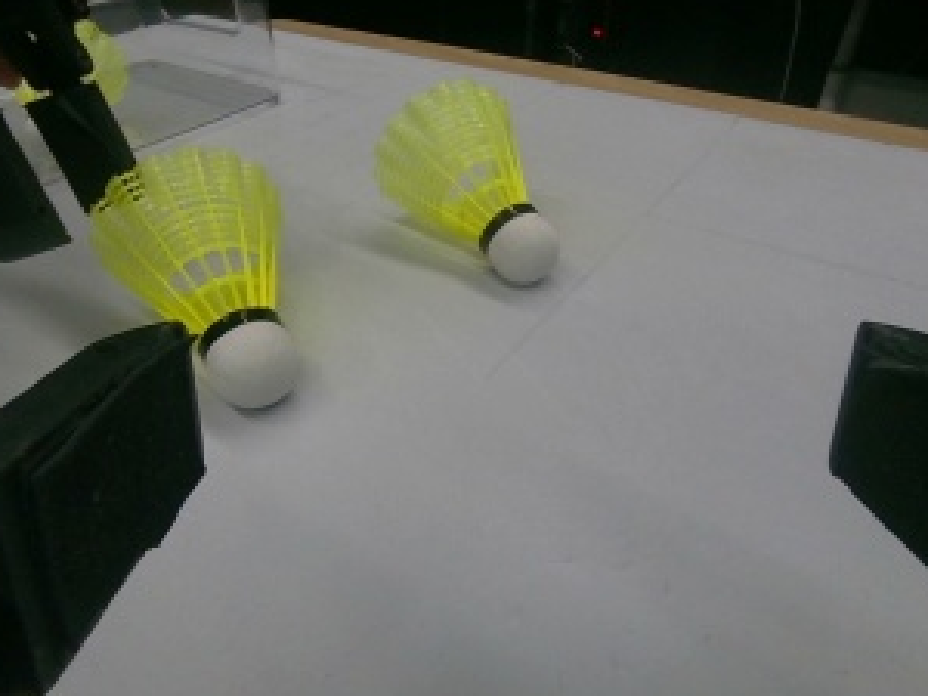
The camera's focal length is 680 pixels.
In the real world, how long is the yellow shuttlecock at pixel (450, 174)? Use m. 0.068m.
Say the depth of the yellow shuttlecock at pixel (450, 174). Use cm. 25.6cm.
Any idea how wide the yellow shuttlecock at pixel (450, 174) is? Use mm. 46mm.
